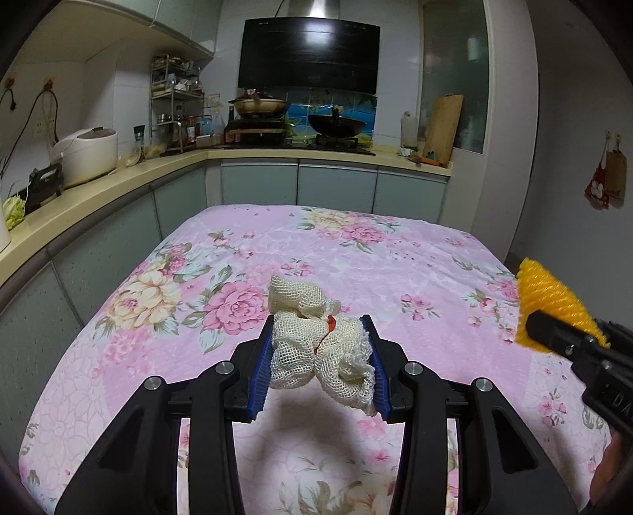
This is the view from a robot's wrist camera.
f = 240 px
If you measured from the camera, would the pink floral tablecloth near (356,258) or pixel (118,257) be closer?

pink floral tablecloth near (356,258)

Which has the lower depth value, the wok near (336,126) or the kitchen counter near (118,182)?

kitchen counter

Is it pixel (224,290) or the cutting board near (442,126) that's closer to the camera?

pixel (224,290)

Need to know if pixel (518,247) is further from the camera than pixel (342,430).

Yes.

Please report the distance between the lens and pixel (151,159). [centimetres] Digits only.

89

Estimate how far from the lens pixel (227,107) is. [centimetres] Digits only.

127

Please report the distance between the lens and pixel (285,448). [centimetres] Digits only.

13

